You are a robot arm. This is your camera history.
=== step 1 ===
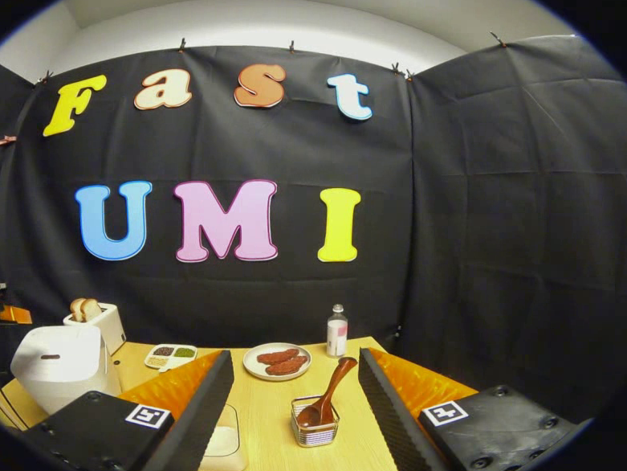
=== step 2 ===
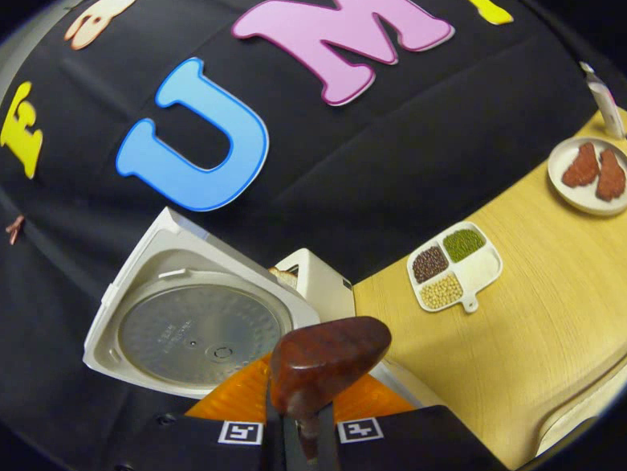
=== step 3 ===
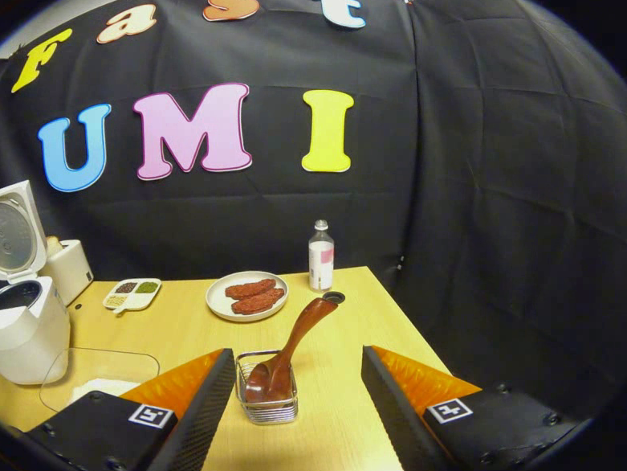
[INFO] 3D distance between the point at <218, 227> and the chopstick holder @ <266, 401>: 61.4 centimetres
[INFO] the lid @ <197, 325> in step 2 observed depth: 22.9 centimetres
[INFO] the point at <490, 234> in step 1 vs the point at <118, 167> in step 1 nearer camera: the point at <118, 167> in step 1
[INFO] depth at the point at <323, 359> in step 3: 40.1 centimetres
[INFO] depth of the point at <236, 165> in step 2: 46.1 centimetres
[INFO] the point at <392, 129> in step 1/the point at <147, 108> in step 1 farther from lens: the point at <392, 129> in step 1
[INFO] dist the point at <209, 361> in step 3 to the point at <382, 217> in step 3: 86.9 centimetres
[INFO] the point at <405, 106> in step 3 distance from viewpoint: 80.3 centimetres
